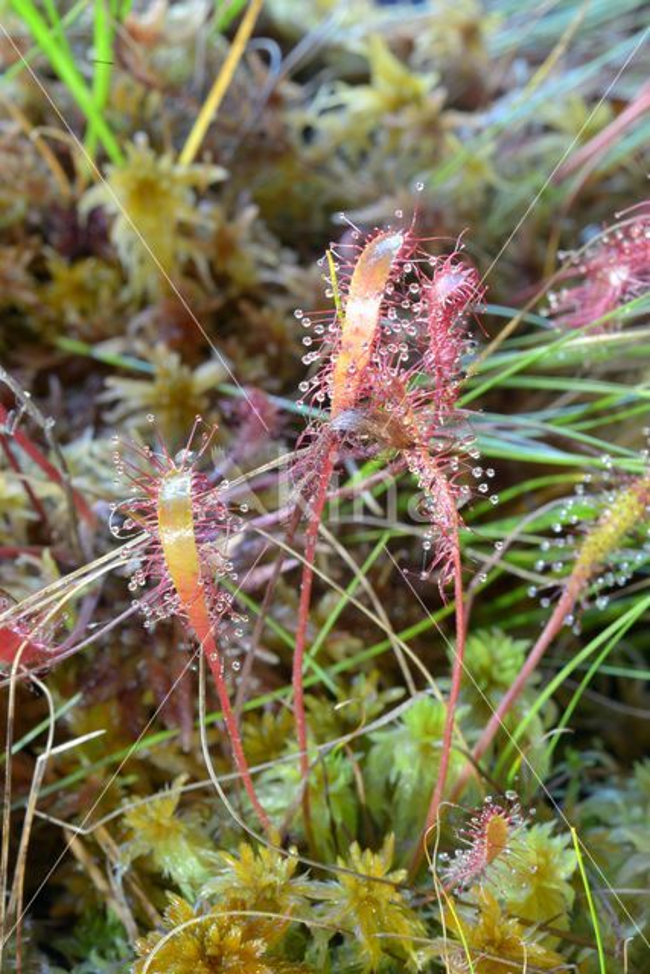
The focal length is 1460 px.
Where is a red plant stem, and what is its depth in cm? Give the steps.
Position in the image: (451, 708)
Endpoints: (411, 875), (457, 525)
Span in the image = √((457 - 411)² + (875 - 525)²) = 353 px
Real span ≈ 4.8 cm
Depth = focal length · real span / span in the image = 1460 · 4.8 / 353 = 19.9 cm
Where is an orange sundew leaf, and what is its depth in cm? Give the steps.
Position in the image: (363, 317)
Endpoints: (334, 417), (385, 232)
Span in the image = √((385 - 334)² + (417 - 232)²) = 192 px
Real span ≈ 2.3 cm
Depth = focal length · real span / span in the image = 1460 · 2.3 / 192 = 17.5 cm
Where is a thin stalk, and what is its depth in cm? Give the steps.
Position in the image: (305, 620)
Endpoints: (308, 833), (332, 443)
Span in the image = √((332 - 308)² + (833 - 443)²) = 391 px
Real span ≈ 4.9 cm
Depth = focal length · real span / span in the image = 1460 · 4.9 / 391 = 18.3 cm
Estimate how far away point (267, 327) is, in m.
0.286
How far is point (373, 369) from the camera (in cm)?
17.8
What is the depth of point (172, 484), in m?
0.171
